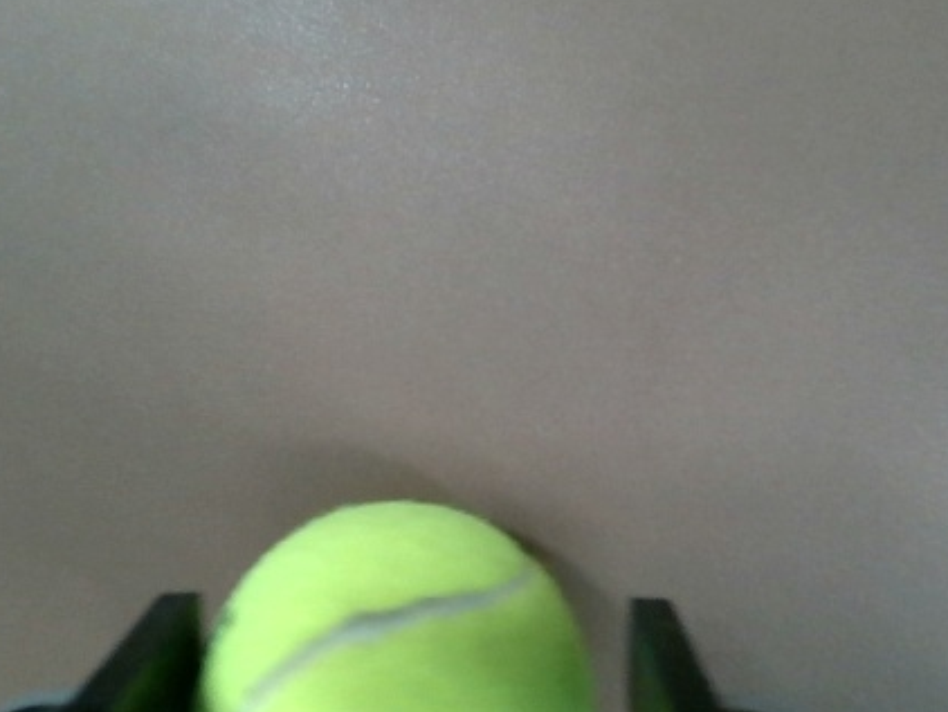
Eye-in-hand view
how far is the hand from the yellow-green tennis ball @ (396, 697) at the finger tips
Estimated at 3.7 cm.
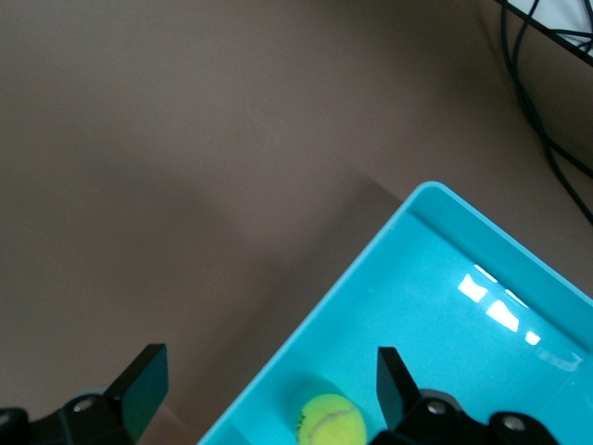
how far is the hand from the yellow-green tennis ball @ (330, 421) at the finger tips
Estimated at 19.5 cm.
